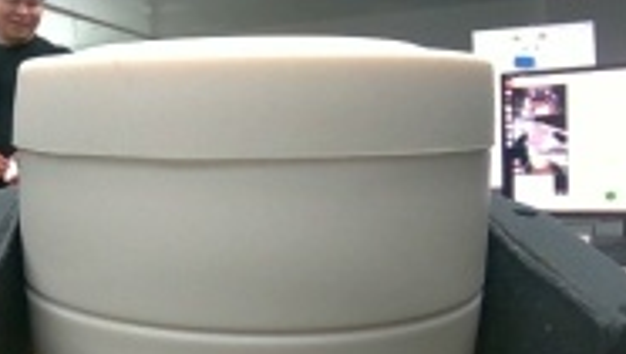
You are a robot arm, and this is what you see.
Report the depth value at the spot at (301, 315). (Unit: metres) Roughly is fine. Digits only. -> 0.07
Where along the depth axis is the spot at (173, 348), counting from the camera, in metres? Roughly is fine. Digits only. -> 0.07
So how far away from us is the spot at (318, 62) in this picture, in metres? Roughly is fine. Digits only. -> 0.07
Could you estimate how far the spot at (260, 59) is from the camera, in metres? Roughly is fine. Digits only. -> 0.07
